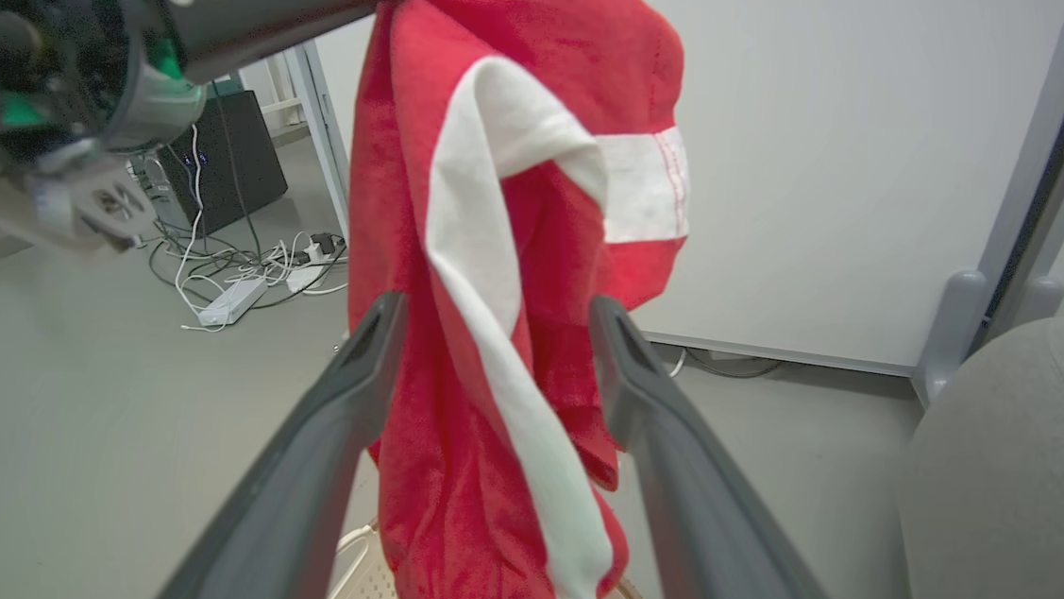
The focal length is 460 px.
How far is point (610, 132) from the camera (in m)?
0.14
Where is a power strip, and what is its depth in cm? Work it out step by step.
Location: (226, 309)
Endpoints: (206, 326), (263, 278)
Size in the image = √((263 - 206)² + (326 - 278)²) = 75 px
Physical size ≈ 20.6 cm
Depth = focal length · physical size / size in the image = 460 · 20.6 / 75 = 126.3 cm
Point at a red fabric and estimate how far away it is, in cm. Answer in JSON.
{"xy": [548, 11], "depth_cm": 11.7}
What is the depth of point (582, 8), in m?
0.12
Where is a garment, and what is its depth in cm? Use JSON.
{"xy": [536, 137], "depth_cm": 10.0}
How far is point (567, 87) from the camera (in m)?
0.13
